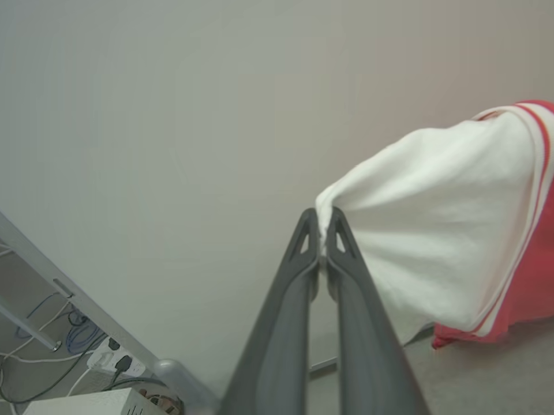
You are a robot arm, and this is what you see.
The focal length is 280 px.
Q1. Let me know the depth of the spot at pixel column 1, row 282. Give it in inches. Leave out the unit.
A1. 62.7

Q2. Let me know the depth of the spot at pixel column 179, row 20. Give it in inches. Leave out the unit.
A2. 9.6

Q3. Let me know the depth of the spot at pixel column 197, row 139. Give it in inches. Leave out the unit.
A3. 11.5

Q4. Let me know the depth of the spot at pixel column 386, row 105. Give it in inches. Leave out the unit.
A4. 11.1

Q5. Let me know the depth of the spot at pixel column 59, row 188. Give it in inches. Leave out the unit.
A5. 12.3

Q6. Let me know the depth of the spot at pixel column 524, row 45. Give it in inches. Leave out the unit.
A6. 10.1

